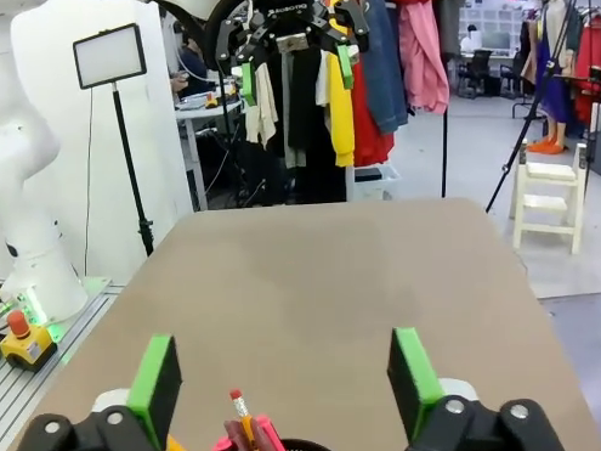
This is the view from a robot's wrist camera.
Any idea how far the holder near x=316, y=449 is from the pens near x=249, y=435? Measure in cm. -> They're about 4.5 cm apart.
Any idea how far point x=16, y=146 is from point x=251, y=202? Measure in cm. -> They're about 248.3 cm apart.
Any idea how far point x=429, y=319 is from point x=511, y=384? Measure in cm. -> They're about 14.3 cm apart.
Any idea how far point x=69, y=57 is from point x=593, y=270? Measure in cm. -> They're about 287.4 cm apart.
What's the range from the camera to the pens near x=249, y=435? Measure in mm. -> Close to 246 mm.
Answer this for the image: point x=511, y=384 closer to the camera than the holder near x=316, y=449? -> No
